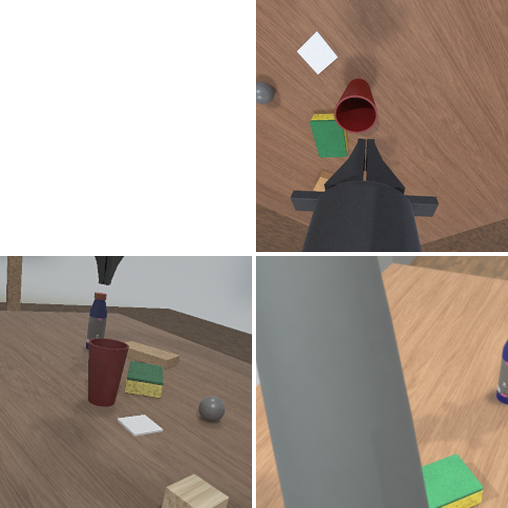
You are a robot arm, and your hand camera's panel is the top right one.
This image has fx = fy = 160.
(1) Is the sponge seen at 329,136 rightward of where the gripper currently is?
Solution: no
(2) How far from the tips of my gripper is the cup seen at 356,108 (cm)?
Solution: 16.4 centimetres
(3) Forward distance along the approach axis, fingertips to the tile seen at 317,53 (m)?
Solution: 0.189 metres
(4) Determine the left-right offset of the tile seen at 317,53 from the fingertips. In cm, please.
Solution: left by 9.0 centimetres
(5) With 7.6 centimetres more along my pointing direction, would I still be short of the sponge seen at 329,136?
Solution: yes
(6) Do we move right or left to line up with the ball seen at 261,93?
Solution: left
